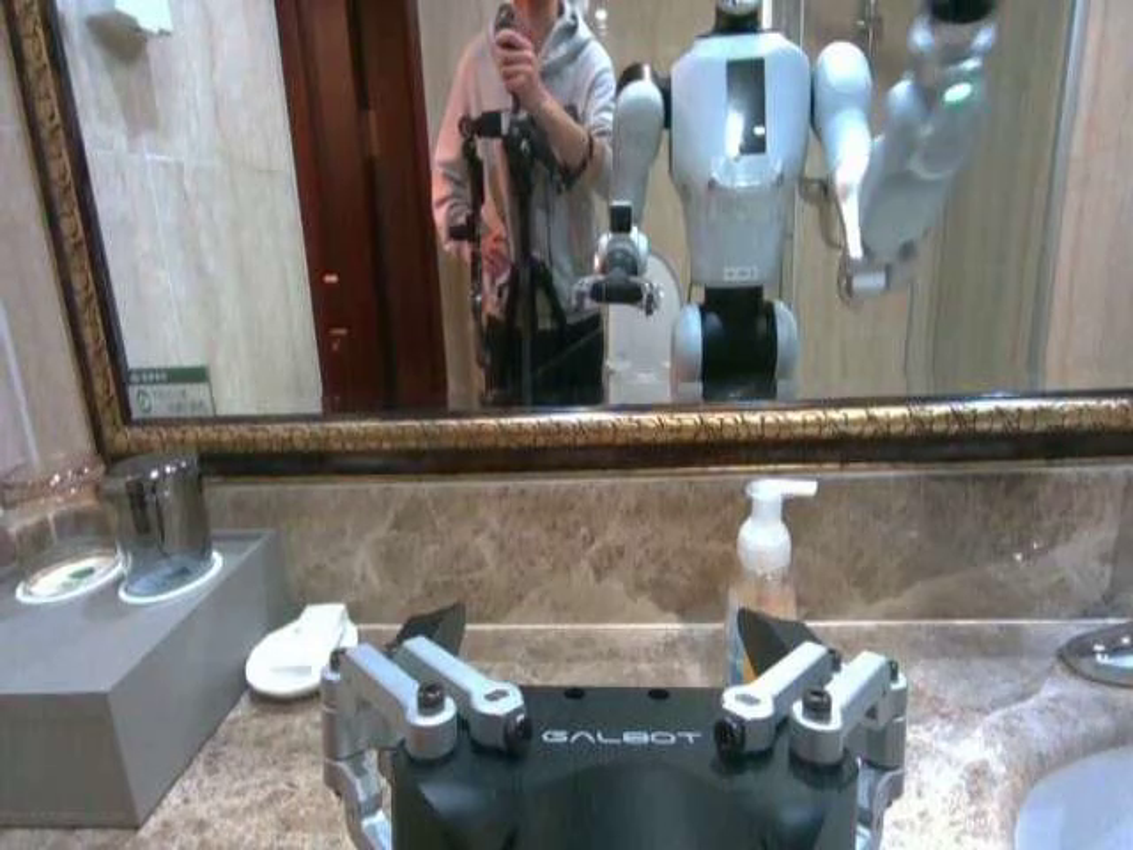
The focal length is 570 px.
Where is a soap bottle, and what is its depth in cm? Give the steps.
Pixel: (762, 585)
Endpoints: (734, 577), (793, 587)
Size in the image = sqrt((793 - 734)**2 + (587 - 577)**2) = 60 px
Physical size ~ 3.6 cm
Depth = focal length * physical size / size in the image = 570 * 3.6 / 60 = 34.2 cm
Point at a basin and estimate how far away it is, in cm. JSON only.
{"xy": [1075, 810], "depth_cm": 31.6}
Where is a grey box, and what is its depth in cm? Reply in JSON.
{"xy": [115, 689], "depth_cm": 31.0}
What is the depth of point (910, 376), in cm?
193.2
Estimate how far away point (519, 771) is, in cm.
10.2
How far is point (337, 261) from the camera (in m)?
1.349
